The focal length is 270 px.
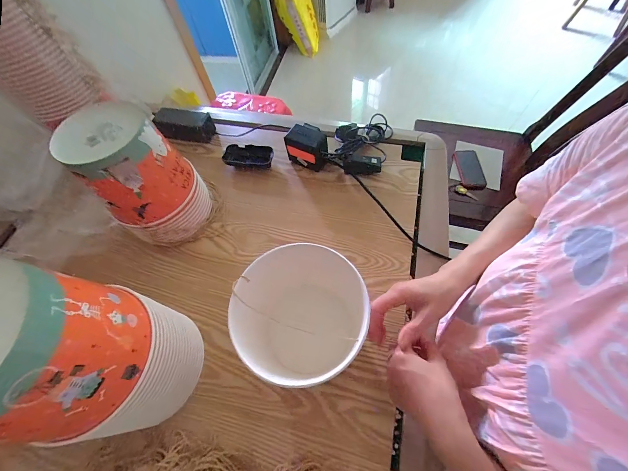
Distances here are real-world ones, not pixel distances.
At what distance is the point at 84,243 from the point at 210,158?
29.7cm

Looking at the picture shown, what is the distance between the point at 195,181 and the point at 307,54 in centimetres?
249.2

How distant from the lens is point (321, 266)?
45.3 centimetres

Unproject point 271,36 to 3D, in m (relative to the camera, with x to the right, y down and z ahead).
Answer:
(-0.351, -1.651, 2.272)

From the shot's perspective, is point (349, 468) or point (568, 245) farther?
point (349, 468)

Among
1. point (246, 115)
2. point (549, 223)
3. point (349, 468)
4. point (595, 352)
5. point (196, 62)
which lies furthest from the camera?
point (196, 62)

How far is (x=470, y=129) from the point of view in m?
1.034

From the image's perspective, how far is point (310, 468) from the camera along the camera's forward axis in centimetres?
34.5

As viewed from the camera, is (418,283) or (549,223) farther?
(418,283)

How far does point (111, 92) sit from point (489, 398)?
32.40 inches

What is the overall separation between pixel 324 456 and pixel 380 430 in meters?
0.081

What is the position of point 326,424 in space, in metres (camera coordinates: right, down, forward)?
(0.017, 0.257, 0.373)

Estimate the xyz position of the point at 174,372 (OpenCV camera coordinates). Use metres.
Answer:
(-0.197, 0.194, 0.387)

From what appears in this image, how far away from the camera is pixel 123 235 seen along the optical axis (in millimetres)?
525

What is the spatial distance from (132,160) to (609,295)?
0.539 meters

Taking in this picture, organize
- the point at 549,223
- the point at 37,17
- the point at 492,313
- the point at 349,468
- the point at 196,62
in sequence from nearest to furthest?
the point at 549,223 → the point at 492,313 → the point at 349,468 → the point at 37,17 → the point at 196,62

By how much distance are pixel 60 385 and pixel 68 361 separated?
0.063ft

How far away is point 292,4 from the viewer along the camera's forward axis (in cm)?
215.8

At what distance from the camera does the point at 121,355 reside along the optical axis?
27.3 cm

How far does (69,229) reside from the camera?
50.5 cm

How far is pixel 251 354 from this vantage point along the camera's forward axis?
1.003 feet

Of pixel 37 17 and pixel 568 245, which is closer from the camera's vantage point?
pixel 568 245

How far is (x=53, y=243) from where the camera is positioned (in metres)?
0.490
